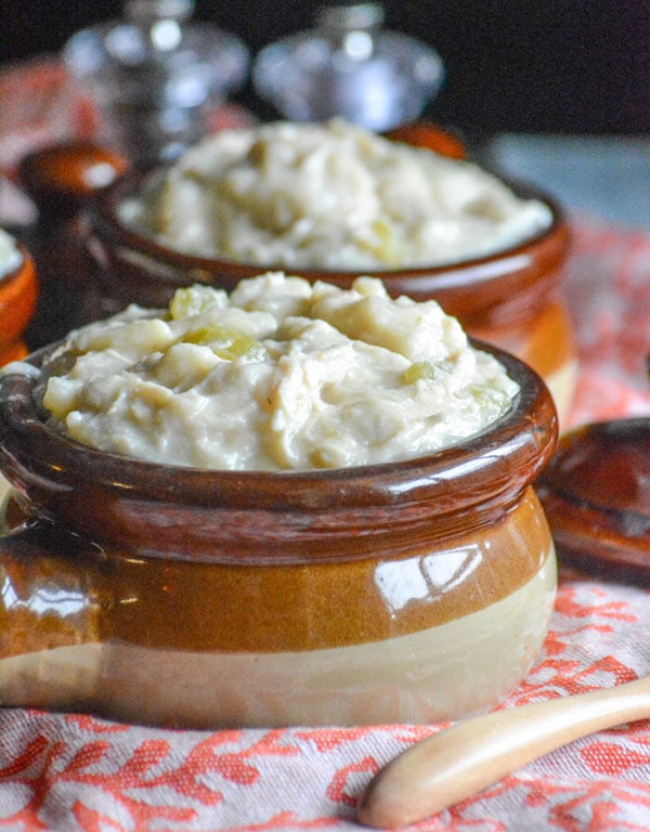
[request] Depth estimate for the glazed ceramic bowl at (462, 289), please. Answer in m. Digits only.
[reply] 0.496
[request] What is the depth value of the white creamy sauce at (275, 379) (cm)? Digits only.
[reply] 38.2
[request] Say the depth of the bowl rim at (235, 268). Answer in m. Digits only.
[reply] 0.490
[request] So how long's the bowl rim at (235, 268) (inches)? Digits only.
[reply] 5.0
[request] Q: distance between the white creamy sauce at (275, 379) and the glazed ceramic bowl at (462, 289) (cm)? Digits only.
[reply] 12.6
